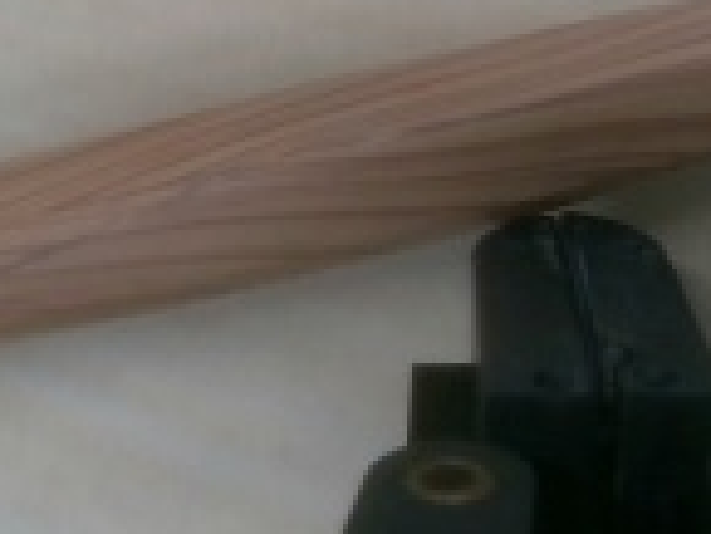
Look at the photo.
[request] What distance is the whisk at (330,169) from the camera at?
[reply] That's 10.6 cm.
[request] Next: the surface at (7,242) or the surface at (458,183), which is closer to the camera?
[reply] It looks like the surface at (458,183) is nearer.
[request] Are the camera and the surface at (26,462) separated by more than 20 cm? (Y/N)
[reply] N
